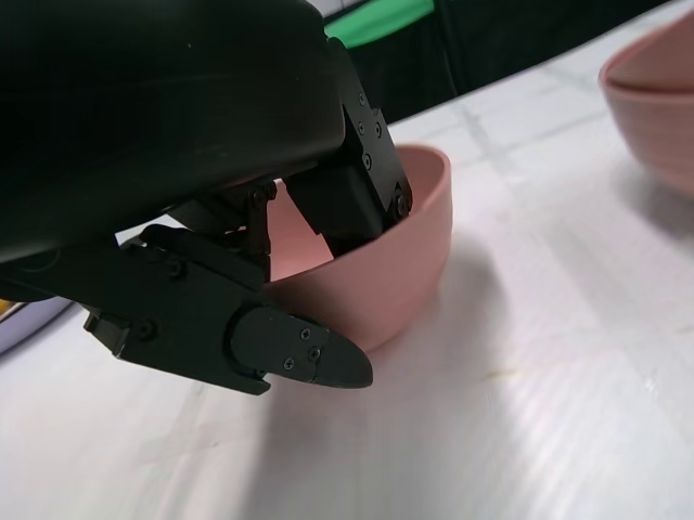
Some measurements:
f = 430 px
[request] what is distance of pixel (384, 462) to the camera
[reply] 13.2 cm.
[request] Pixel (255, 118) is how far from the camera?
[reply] 7.5 cm.
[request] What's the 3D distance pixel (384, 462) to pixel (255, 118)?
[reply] 10.7 cm.
